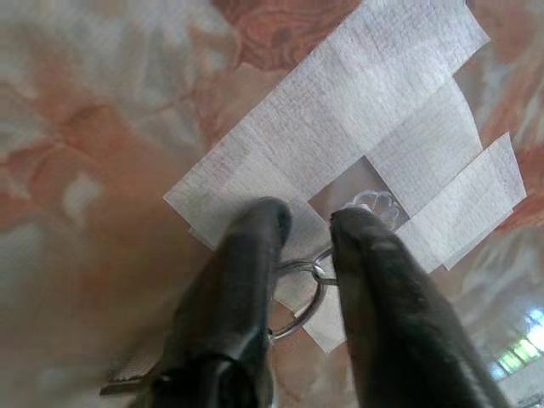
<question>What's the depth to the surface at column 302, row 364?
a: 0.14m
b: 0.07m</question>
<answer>a</answer>
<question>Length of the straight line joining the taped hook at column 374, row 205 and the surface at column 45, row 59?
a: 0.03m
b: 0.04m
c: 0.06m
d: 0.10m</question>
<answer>d</answer>
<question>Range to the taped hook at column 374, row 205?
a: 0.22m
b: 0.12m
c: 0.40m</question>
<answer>b</answer>
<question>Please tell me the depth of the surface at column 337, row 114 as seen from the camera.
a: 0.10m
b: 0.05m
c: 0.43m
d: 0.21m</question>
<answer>a</answer>
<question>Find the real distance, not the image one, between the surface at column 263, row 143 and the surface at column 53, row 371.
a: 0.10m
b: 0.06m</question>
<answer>a</answer>
